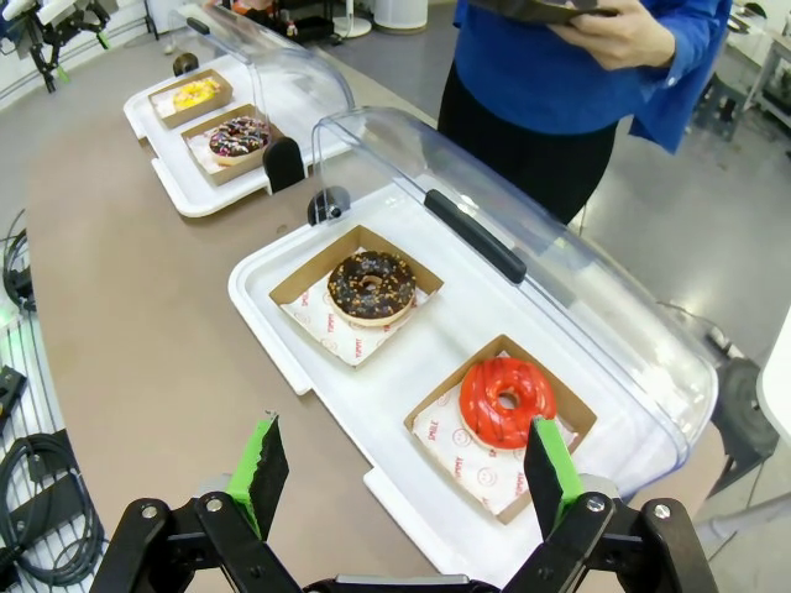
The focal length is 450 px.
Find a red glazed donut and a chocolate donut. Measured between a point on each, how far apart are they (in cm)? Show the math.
Red glazed donut: at (514, 379), depth ≈ 40.8 cm
Chocolate donut: at (372, 284), depth ≈ 47.8 cm
Gap in the image plane ≈ 16.6 cm
Depth gap = 47.8 - 40.8 = 7.0 cm
Straight-line distance = sqrt(gap in the image plane^2 + depth gap^2) = sqrt(16.6^2 + 7.0^2) = 18.0 cm
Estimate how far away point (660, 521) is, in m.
0.079
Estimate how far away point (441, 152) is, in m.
0.381
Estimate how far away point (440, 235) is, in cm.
55.4
